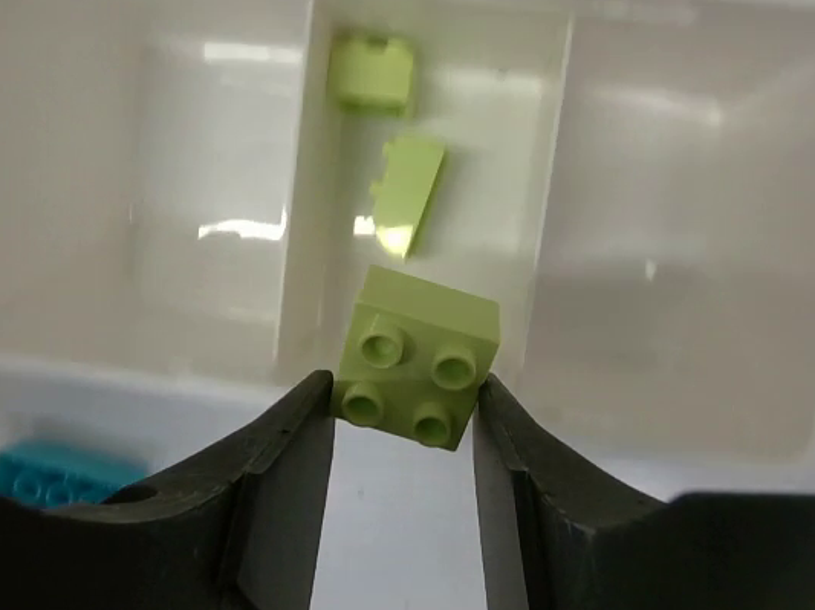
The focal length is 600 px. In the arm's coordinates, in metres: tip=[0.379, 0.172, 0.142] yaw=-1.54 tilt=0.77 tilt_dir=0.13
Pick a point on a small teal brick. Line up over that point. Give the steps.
Small teal brick: at (37, 473)
Going straight down, the gripper lands at: (402, 386)
Gap right in the image ~ -0.187 m
Gap up in the image ~ -0.070 m
Image right, in the arm's axes = (cos(yaw), sin(yaw)) = (cos(-1.54), sin(-1.54)) = (0.031, -1.000)
Image up, in the arm's axes = (-sin(yaw), cos(yaw)) = (1.000, 0.031)
Move = gap right * image right + gap up * image up = -0.187 * (0.031, -1.000) + (-0.070) * (1.000, 0.031) = (-0.076, 0.185) m
Goal = tip + move = (0.379, 0.172) + (-0.076, 0.185) = (0.303, 0.357) m
Distance to move = sqrt((-0.076)**2 + 0.185**2) = 0.200 m
Lined up before moving (within 0.02 m)? 0.200 >= 0.02, so no
